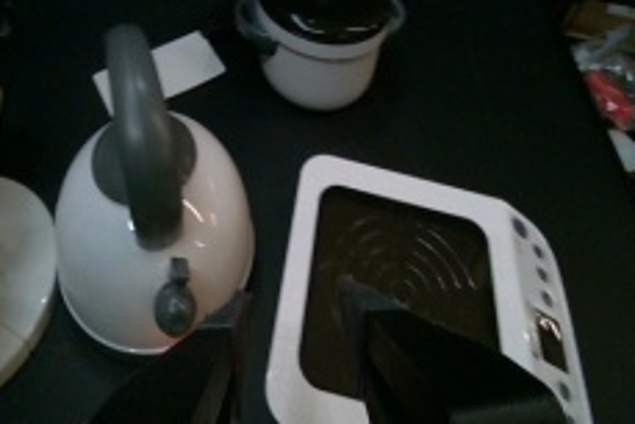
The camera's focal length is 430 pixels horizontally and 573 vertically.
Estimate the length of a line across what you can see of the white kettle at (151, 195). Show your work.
Real span: about 10.6 cm
Edge pixels: (71, 171), (247, 224)
Span in the image = sqrt((247 - 71)^2 + (224 - 171)^2) = 184 px
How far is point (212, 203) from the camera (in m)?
0.26
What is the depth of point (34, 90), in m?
0.38
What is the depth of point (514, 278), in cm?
28.1
